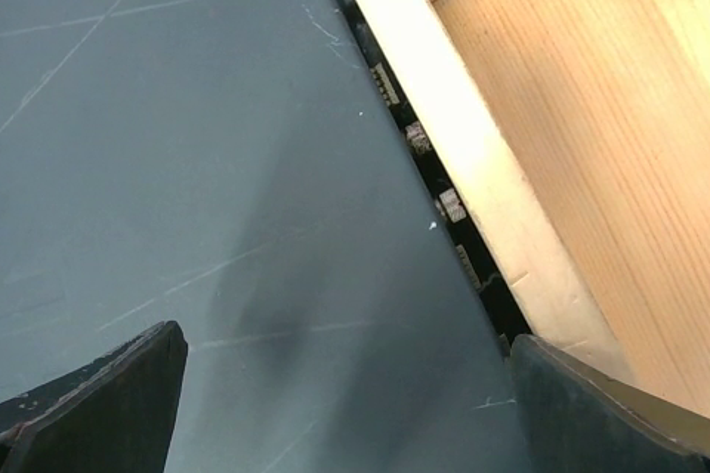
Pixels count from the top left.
Input: How far apart sideways are the gripper tips and the wooden tray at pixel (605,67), and in what direction? Say it as you would aloud.
Output: Eight centimetres right
Input: How far into the scene is the wooden tray, counting from the camera? Say it as you would aloud.
Output: Eighteen centimetres
